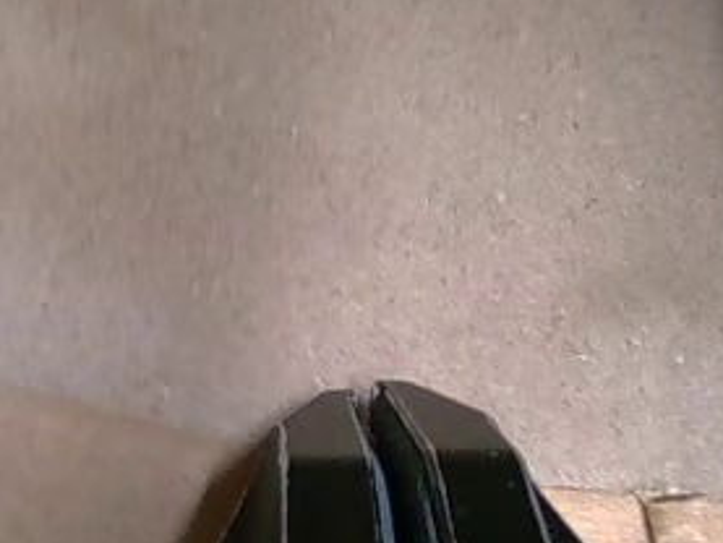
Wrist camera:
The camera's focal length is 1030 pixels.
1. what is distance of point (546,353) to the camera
11.3 cm.
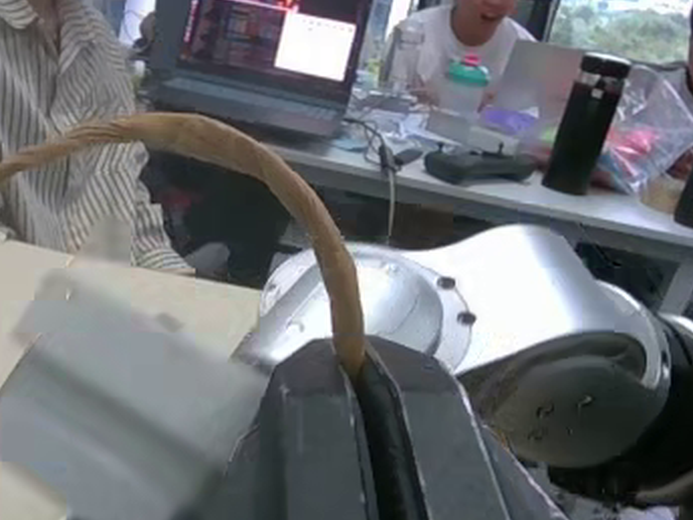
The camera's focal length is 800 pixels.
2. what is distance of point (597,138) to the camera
116.4 cm.
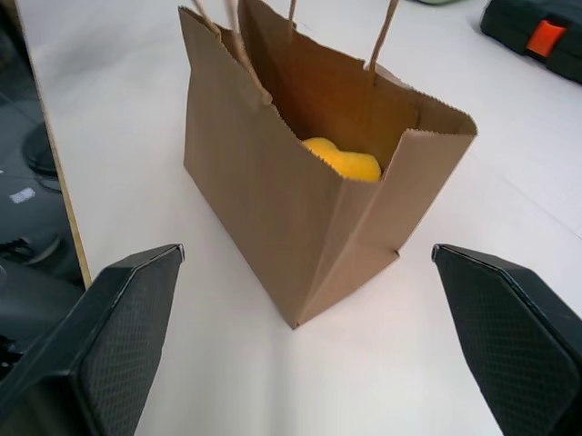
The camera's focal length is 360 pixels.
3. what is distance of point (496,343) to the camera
7.2 cm.
